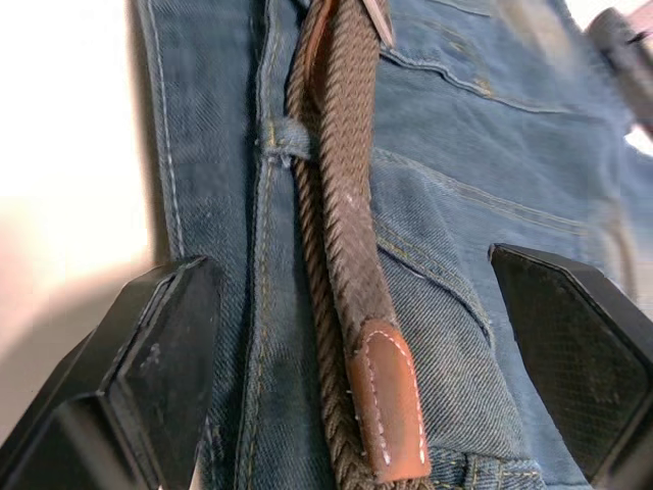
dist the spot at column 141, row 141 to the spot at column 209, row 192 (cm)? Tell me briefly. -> My estimate is 3.2 centimetres.
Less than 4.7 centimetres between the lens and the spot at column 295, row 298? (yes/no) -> no
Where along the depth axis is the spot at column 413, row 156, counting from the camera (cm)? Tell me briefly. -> 17.4 centimetres.
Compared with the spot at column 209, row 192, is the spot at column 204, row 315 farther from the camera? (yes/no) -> no
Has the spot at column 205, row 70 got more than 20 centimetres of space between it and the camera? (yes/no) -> no
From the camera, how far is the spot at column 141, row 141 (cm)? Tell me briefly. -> Roughly 12.3 centimetres.
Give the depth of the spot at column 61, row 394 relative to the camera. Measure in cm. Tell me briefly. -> That's 5.4 centimetres.
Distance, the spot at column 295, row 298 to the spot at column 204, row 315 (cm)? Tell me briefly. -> About 3.1 centimetres apart.
